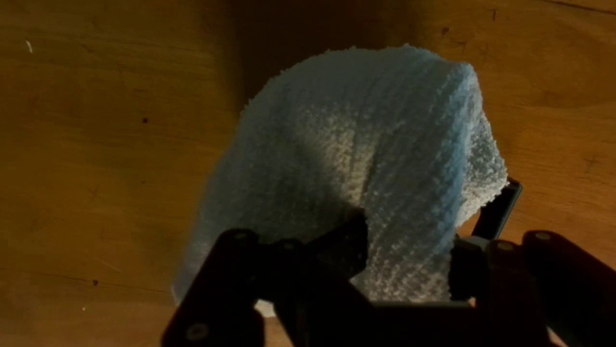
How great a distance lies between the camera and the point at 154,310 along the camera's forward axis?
35.1cm

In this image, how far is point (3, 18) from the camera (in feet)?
0.895

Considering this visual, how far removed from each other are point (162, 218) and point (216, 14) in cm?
18.1

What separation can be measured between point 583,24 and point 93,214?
43.5cm

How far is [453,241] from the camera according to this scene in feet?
0.457

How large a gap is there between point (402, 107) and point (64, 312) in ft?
1.288

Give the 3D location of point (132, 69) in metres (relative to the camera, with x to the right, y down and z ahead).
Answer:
(-0.142, -0.085, 0.283)

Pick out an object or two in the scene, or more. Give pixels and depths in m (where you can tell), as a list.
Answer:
- box [498,209]
- towel [384,120]: 0.128 m

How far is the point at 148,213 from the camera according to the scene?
0.320 metres

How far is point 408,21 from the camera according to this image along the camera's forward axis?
0.887 feet

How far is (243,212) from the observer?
0.480 feet

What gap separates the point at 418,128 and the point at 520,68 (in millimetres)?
210

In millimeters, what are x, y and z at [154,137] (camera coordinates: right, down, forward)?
(-131, -33, 299)

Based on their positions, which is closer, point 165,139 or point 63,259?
point 165,139

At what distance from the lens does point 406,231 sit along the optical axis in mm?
133

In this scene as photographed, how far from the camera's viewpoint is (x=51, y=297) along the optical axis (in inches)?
13.68

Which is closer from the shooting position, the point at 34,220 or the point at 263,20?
the point at 263,20
